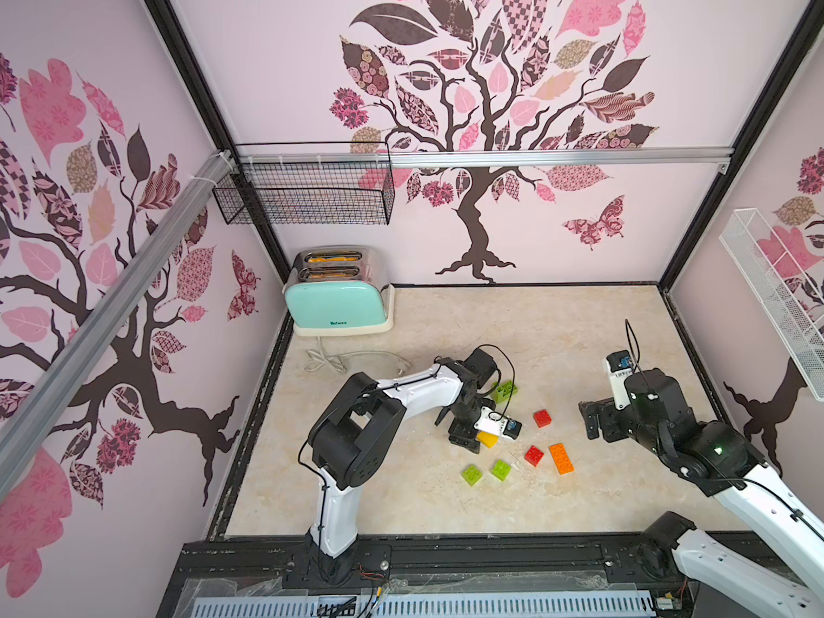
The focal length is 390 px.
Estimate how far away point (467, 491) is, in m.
0.847
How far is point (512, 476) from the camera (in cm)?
86.3
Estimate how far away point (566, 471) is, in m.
0.869
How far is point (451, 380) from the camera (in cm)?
66.4
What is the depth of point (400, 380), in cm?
59.0
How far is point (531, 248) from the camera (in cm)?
118.6
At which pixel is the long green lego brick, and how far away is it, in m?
(502, 394), 0.956 m
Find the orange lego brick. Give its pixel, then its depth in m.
(563, 464), 0.874 m
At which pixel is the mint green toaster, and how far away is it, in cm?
(327, 285), 100.6 cm
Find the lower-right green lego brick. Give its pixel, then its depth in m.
(500, 470), 0.856 m
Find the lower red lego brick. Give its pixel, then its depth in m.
(534, 456), 0.872 m
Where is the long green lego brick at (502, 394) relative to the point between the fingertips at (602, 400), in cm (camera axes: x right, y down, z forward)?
-17.2, 2.5, 19.8
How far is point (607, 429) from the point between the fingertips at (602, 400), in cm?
10.7
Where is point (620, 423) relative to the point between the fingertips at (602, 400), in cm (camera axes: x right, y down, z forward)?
-1.2, 1.5, -11.3
